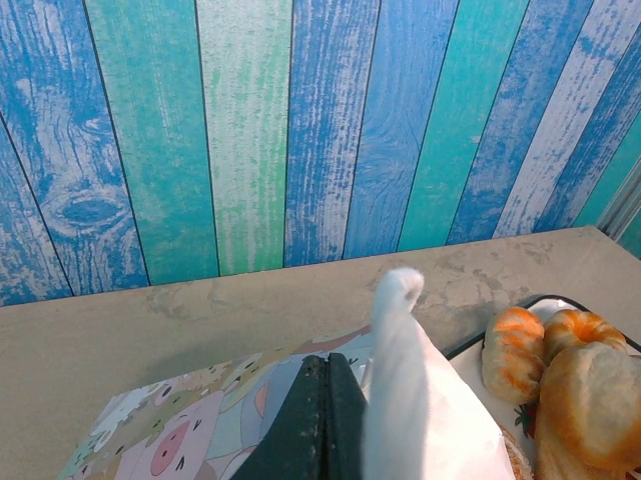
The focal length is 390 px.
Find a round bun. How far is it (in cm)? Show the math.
Position in the image: (513, 367)
Edge pixels: (513, 307), (513, 403)
Size in the image = 403 - 307 = 96 px
True size ≈ 11.1 cm
Distance from the camera = focal length · true size / size in the image = 390 · 11.1 / 96 = 45.1 cm
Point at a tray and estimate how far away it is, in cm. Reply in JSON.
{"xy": [517, 420], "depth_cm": 41.5}
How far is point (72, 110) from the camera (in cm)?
38.9
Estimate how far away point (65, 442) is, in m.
0.361
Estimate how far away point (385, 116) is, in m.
0.497
